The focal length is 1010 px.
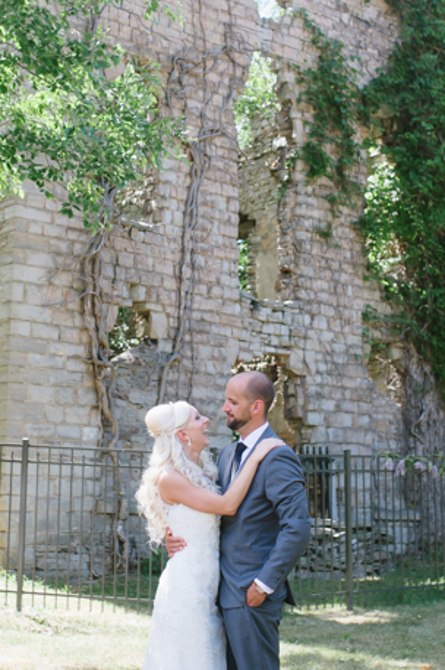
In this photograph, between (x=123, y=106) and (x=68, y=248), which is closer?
(x=123, y=106)

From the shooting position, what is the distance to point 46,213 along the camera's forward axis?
11.3 metres

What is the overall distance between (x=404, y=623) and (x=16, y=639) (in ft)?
11.7

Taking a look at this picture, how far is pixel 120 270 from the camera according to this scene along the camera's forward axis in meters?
11.9

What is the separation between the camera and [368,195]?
50.6ft

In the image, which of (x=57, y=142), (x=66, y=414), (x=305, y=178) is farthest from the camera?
(x=305, y=178)

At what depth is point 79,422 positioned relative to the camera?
446 inches

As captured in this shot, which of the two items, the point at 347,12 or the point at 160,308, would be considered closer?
the point at 160,308

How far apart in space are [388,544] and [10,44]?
26.7ft

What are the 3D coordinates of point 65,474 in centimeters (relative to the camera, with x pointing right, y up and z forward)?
(-174, -153, 1121)

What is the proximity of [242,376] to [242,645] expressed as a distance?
1.02 m

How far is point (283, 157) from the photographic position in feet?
47.2

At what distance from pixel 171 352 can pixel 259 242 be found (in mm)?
3438

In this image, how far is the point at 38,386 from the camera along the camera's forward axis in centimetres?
1103

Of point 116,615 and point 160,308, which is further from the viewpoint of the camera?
point 160,308

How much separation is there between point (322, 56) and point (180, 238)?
4.11 metres

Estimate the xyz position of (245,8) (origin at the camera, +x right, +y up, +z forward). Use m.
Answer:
(0.32, 4.56, 13.79)

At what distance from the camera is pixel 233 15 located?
44.7 feet

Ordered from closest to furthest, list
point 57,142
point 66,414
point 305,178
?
point 57,142 < point 66,414 < point 305,178

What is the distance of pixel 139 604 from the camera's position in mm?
9809

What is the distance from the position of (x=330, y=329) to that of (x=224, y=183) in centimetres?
261

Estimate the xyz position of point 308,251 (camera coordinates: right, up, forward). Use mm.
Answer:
(1201, 1177, 14142)

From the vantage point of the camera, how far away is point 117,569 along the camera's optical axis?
36.9 ft
